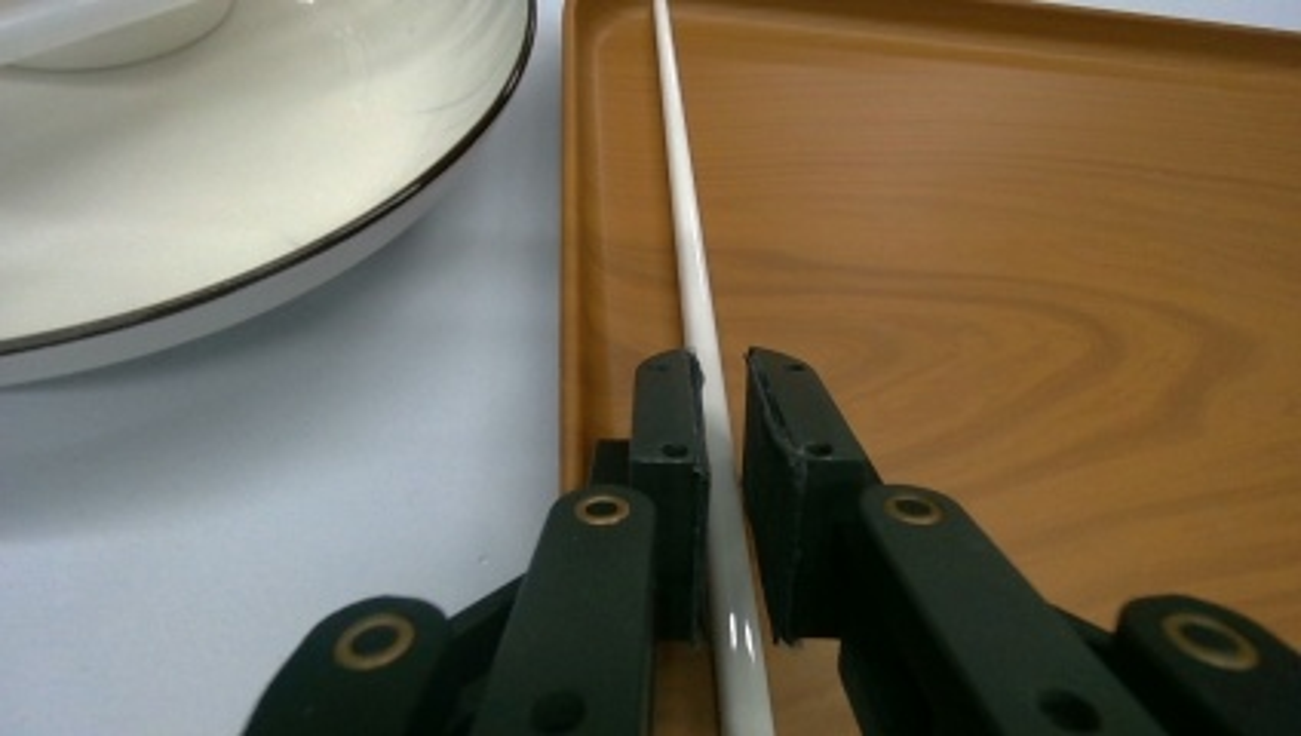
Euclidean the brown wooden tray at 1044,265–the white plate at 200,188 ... 18.2cm
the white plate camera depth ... 12.7cm
